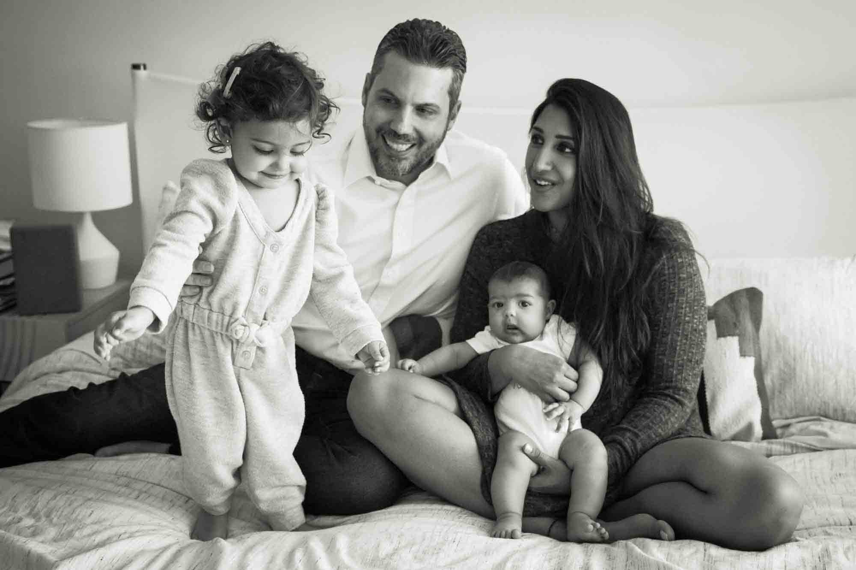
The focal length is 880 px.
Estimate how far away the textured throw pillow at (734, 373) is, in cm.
202.1
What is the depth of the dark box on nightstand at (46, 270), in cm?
255.3
